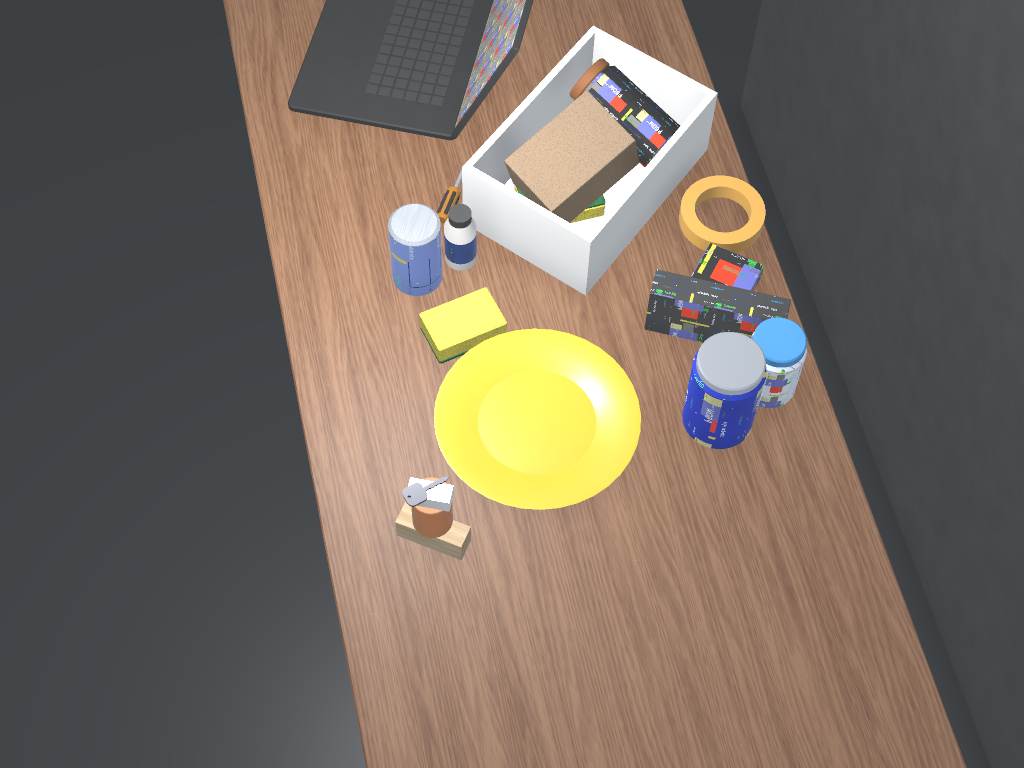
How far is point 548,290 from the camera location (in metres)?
2.19

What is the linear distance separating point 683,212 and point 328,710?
1002 millimetres

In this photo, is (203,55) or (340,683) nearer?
(340,683)

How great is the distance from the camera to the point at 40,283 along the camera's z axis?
3.04 meters

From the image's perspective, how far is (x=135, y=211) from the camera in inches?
123.23

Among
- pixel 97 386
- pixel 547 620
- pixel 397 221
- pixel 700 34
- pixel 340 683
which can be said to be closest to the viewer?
pixel 547 620

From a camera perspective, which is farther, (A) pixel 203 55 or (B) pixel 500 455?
(A) pixel 203 55

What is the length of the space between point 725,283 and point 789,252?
97.4 centimetres

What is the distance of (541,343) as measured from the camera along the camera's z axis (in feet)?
7.00

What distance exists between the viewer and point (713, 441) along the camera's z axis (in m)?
2.05

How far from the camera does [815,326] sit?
3.02 metres

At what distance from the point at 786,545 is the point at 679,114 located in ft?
2.07

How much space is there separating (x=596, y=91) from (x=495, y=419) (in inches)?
18.06

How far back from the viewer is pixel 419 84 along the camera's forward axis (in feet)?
7.70

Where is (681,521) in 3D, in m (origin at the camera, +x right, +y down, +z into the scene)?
(0.206, 0.167, 2.024)

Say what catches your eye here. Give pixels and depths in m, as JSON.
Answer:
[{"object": "box", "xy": [573, 158], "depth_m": 2.145}, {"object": "bottle", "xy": [460, 238], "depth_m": 2.143}]

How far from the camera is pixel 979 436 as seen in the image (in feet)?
7.92

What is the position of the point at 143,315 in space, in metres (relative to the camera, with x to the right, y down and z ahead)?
(-0.667, -0.124, 3.014)
